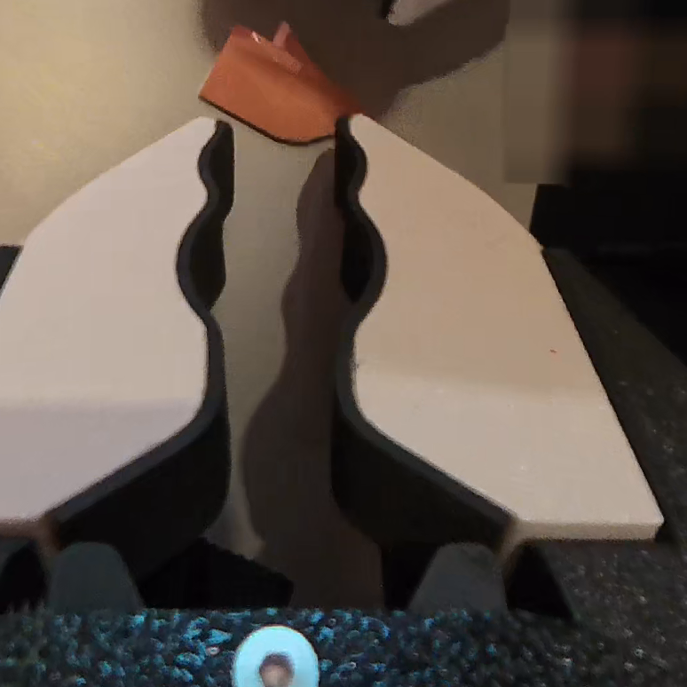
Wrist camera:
Say the depth of pixel 138,324. Give it in cm. Tell me briefly.

Looks like 8.1 cm.

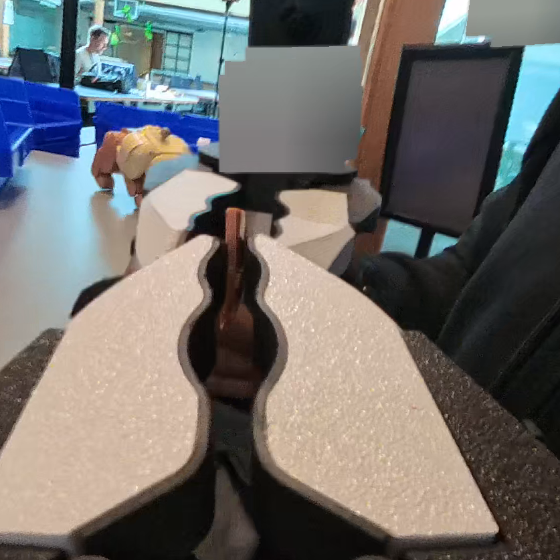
Say the depth of pixel 403,506. Give it in cm. Tell me briefly.

Looks like 6.7 cm.

